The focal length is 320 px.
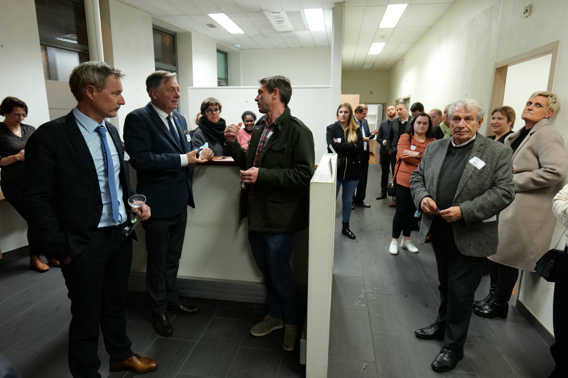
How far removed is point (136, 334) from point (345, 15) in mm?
6420

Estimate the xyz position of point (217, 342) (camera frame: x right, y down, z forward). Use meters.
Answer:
(-0.41, 0.96, 1.99)

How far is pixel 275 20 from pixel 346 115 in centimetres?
418

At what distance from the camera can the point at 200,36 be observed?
7902 millimetres

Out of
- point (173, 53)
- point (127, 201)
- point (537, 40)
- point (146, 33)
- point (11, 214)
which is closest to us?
point (127, 201)

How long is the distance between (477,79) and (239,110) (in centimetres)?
374

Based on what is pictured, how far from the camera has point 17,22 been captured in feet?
11.3

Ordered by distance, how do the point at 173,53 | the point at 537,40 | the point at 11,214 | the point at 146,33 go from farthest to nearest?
the point at 173,53, the point at 146,33, the point at 11,214, the point at 537,40

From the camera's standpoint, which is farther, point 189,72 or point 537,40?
point 189,72

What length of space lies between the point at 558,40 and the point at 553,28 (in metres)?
0.22

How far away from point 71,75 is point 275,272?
54.9 inches

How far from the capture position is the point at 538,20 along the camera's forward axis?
2676mm

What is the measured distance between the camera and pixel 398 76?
35.5 ft

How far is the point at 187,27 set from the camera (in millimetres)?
7191

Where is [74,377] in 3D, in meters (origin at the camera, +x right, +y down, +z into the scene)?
(-0.99, 0.90, 1.51)

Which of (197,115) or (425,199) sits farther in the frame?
(197,115)

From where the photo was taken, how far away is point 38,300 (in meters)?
2.47

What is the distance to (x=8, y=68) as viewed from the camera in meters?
3.36

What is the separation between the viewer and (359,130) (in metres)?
3.92

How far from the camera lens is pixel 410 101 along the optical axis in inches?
338

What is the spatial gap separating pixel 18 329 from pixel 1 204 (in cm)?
162

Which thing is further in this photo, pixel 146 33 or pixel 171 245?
pixel 146 33

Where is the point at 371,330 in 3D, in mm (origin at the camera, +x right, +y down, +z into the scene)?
(583, 952, 2139)
